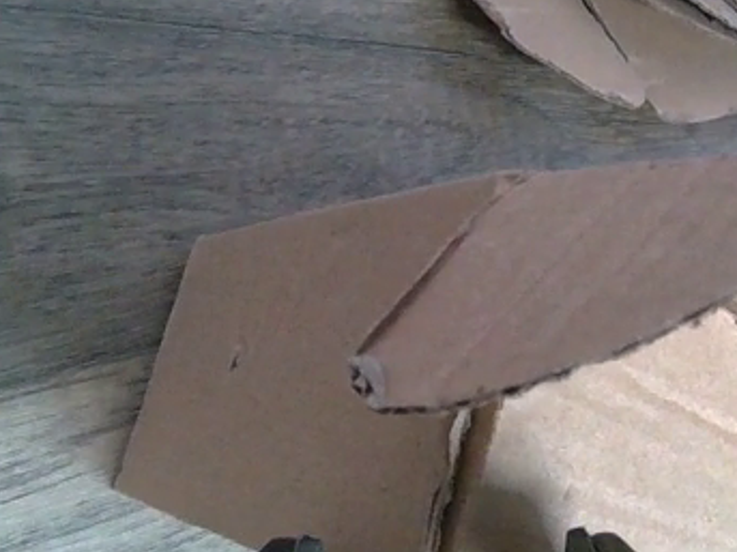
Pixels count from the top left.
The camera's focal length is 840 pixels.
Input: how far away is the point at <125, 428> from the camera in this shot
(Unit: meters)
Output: About 0.162 meters.
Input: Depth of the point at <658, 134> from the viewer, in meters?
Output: About 0.274 meters.
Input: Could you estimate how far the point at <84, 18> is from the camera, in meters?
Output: About 0.167 meters.
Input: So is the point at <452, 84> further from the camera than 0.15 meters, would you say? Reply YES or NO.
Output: YES.
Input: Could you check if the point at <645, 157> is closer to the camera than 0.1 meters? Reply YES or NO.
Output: NO.
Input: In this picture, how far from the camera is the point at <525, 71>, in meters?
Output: About 0.239 meters.
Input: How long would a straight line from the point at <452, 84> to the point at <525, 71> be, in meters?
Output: About 0.030 meters.
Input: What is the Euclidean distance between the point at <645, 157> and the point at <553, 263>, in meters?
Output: About 0.212 meters.
